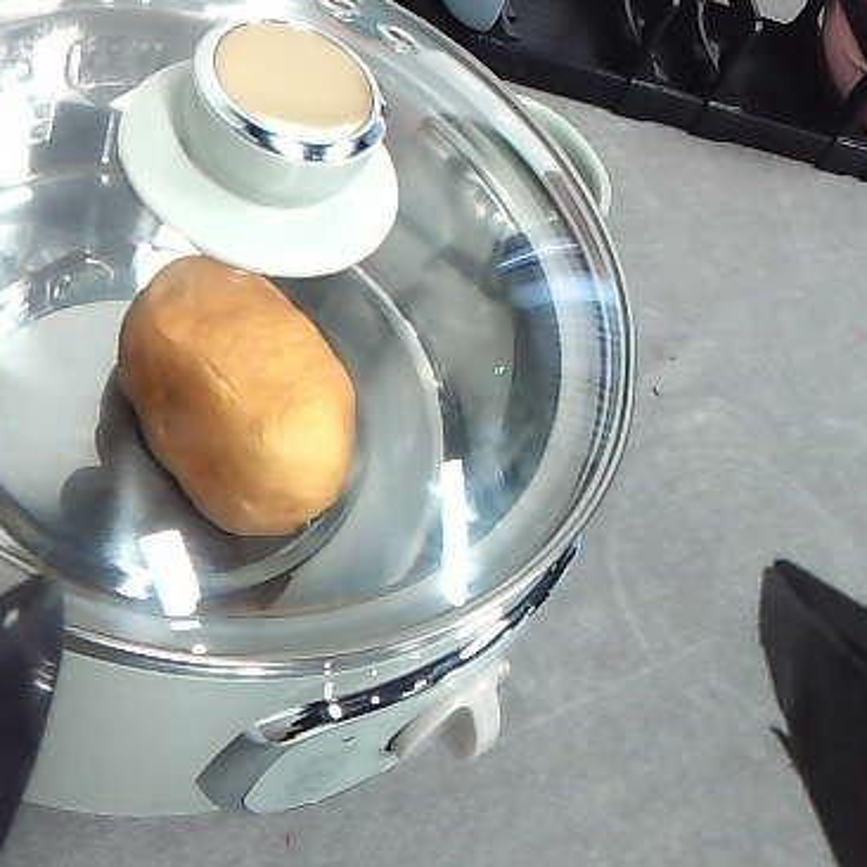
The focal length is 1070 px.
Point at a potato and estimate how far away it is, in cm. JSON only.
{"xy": [238, 387], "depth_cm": 31.2}
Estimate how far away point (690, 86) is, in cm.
65.7
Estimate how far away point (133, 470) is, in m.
0.357
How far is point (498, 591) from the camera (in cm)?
26.9
